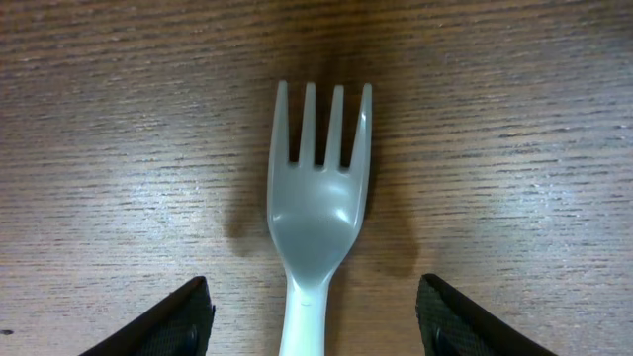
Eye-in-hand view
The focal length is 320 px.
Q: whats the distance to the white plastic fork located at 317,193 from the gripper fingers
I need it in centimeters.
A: 3.4
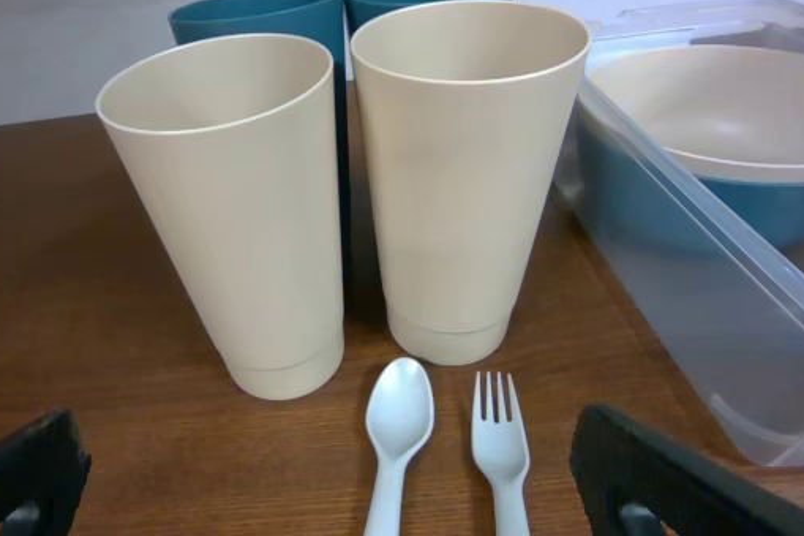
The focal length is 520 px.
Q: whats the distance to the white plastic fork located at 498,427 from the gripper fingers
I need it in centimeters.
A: 17.9
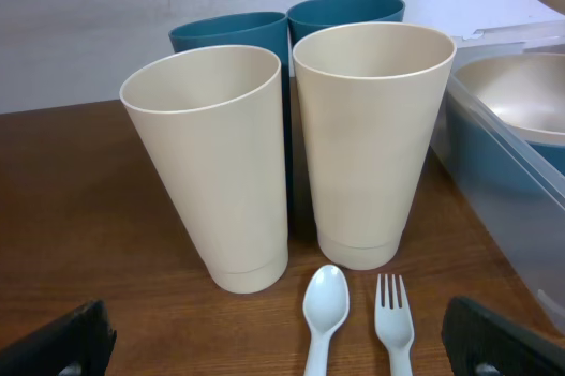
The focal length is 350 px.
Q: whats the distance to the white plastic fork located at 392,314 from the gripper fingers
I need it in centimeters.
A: 17.8
